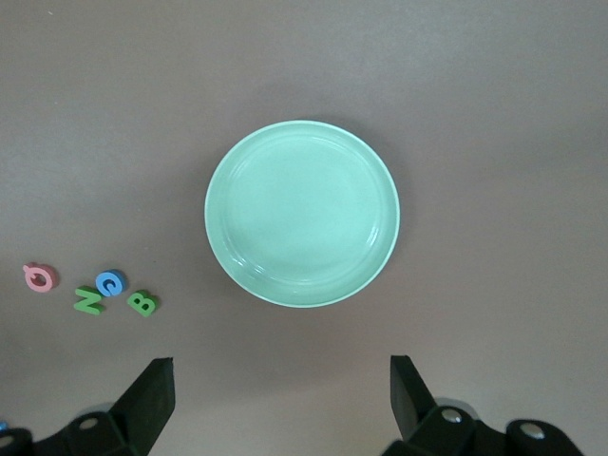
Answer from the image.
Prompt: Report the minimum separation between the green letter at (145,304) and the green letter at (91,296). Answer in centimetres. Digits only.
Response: 3.2

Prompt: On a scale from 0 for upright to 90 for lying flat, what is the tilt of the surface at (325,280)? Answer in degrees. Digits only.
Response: 65

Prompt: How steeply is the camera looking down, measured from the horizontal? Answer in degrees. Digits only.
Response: 71

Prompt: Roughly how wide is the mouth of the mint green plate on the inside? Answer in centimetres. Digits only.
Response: 18.9

